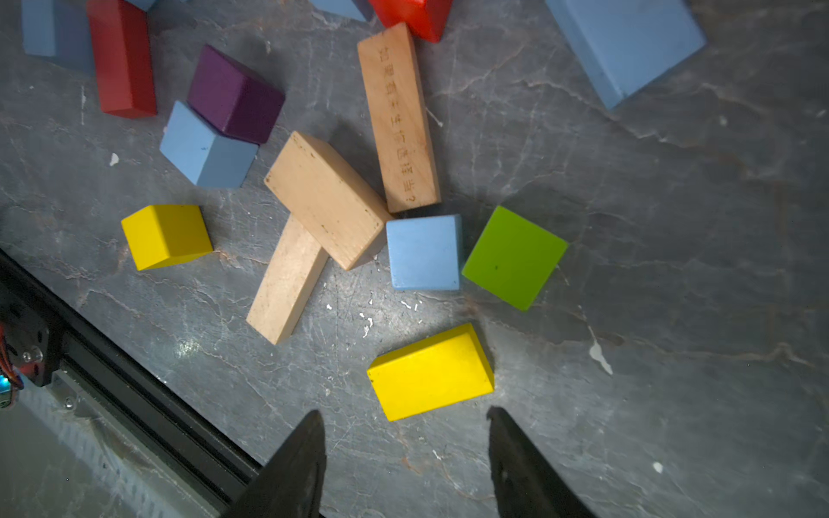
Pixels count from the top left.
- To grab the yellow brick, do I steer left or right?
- Right
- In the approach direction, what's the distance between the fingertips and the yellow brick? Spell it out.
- Four centimetres
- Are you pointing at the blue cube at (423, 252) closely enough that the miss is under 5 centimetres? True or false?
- True
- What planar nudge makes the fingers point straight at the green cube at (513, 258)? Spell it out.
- Four centimetres right, four centimetres up
